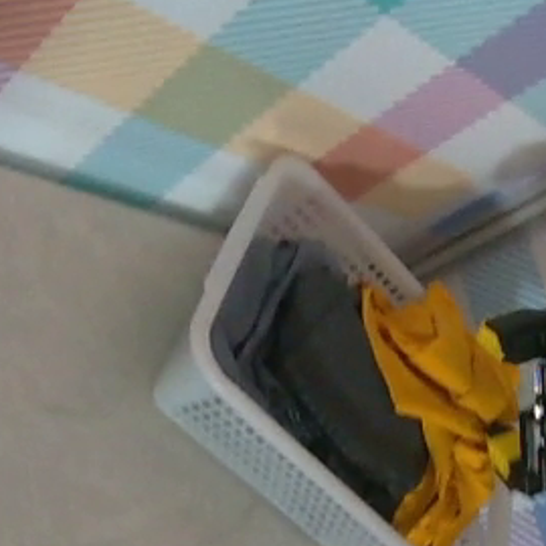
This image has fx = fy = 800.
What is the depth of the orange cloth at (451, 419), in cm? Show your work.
Physical span ≈ 20.3 cm
Edge pixels: (431, 286), (467, 524)
Span in the image = √((467 - 431)² + (524 - 286)²) = 241 px
Depth = focal length · physical span / span in the image = 800 · 20.3 / 241 = 67.4 cm
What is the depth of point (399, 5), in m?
0.54
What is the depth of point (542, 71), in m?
0.65
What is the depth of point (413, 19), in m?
0.56
